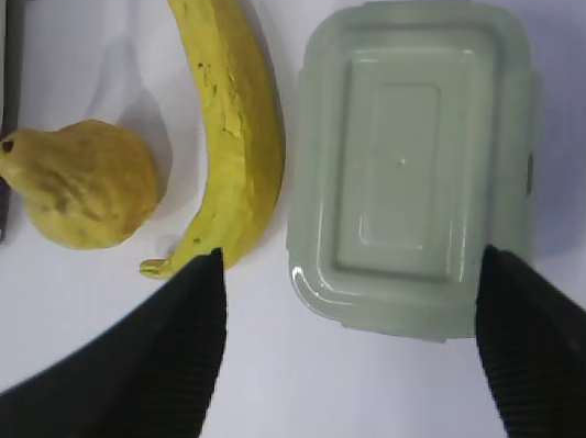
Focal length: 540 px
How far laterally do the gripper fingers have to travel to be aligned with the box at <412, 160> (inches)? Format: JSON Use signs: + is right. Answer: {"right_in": 1.2}
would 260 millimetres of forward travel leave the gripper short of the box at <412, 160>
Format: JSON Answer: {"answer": false}
